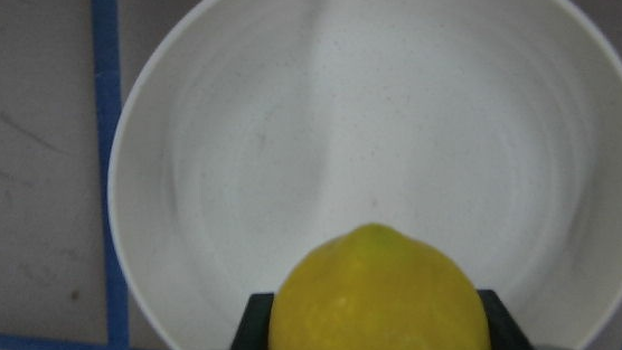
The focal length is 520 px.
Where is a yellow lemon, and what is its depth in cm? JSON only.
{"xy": [378, 318], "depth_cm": 12.6}
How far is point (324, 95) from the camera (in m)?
0.20
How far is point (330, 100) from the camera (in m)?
0.20
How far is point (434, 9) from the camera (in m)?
0.19
